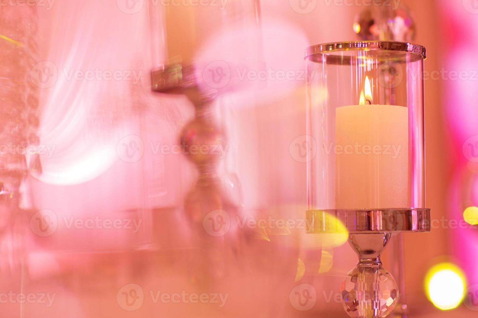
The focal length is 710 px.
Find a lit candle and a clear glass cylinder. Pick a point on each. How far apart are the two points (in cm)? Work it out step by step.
Lit candle: pixel (371, 154), depth: about 67.7 cm
Clear glass cylinder: pixel (365, 127), depth: about 67.7 cm
Offset in the image plane: about 2.7 cm
Depth offset = 67.7 - 67.7 = 0.0 cm
Total distance = sqrt(offset in the image plane^2 + depth offset^2) = sqrt(2.7^2 + 0.0^2) = 2.7 cm
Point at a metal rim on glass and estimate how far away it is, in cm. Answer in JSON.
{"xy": [368, 221], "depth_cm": 66.0}
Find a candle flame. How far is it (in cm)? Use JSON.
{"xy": [366, 94], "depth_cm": 71.9}
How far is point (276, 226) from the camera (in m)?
0.814
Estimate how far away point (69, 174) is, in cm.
78.4
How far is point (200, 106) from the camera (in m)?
0.811
